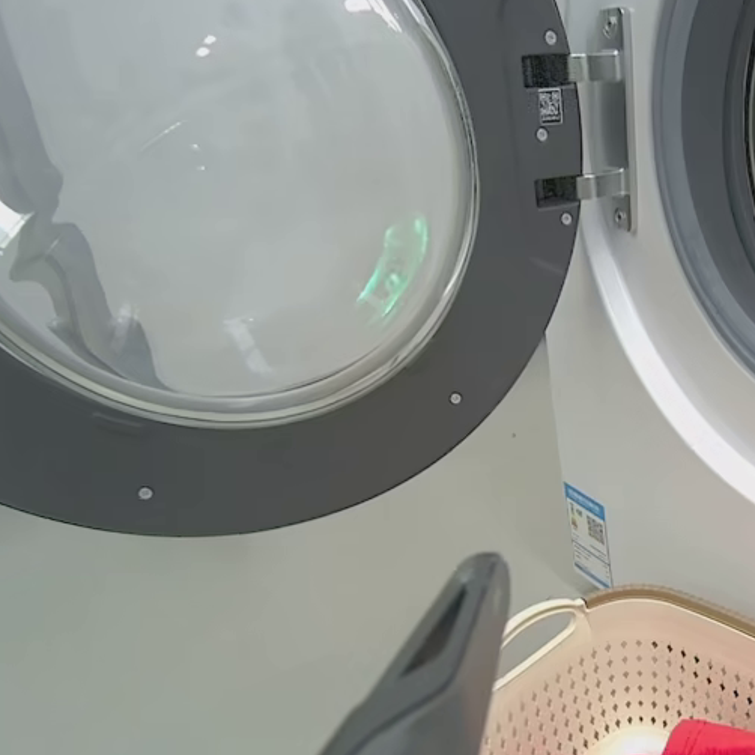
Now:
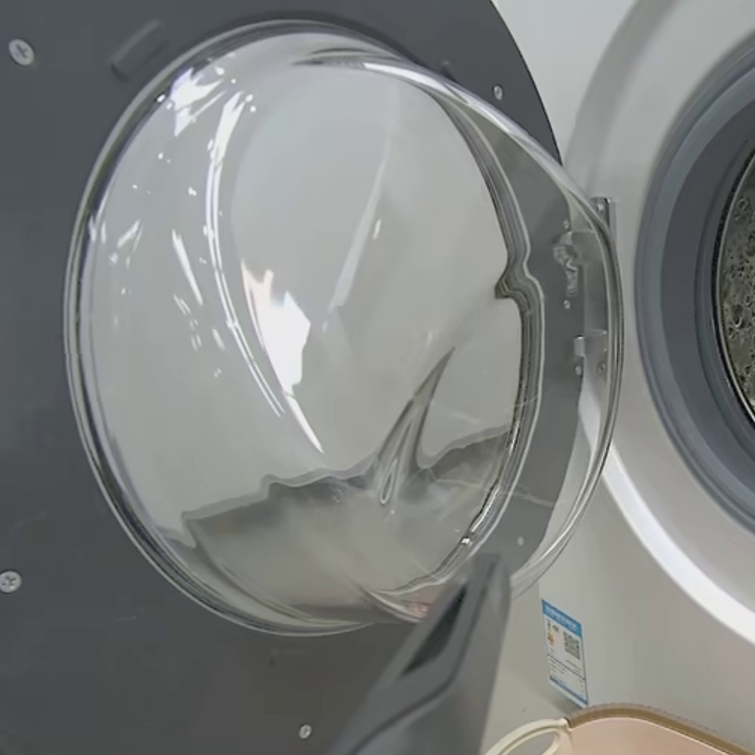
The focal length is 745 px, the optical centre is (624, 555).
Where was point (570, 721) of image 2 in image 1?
[588, 601]
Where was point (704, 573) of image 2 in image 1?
[732, 446]
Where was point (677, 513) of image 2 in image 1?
[703, 379]
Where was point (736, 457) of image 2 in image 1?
out of view
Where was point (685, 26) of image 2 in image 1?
out of view
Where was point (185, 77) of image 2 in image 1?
out of view
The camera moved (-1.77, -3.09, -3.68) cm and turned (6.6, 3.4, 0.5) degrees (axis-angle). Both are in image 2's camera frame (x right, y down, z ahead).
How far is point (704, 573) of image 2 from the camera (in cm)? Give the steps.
In image 1: (732, 446)
Lens distortion: small
With the camera's turn undone = (732, 446) rotated by (-6.6, -3.4, -0.5) degrees = (686, 532)
Shift in y = 532 - 573 = -41 px
Pixels from centre = 532 - 555 = -23 px
Depth = (focal length * move down - pixels from centre * move ahead) / shift = (745 * (-3.09) - (-23) * (-3.68)) / (-41) = (-2302.05 - 84.64) / (-41) = -2386.69 / (-41) = 58.2 cm
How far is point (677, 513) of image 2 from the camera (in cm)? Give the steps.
In image 1: (703, 379)
Lens distortion: small
With the camera's turn undone = (703, 379) rotated by (-6.6, -3.4, -0.5) degrees = (656, 468)
Shift in y = 468 - 513 = -45 px
Pixels from centre = 468 - 555 = -87 px
Depth = (focal length * move down - pixels from centre * move ahead) / shift = (745 * (-3.09) - (-87) * (-3.68)) / (-45) = (-2302.05 - 320.16) / (-45) = -2622.21 / (-45) = 58.3 cm
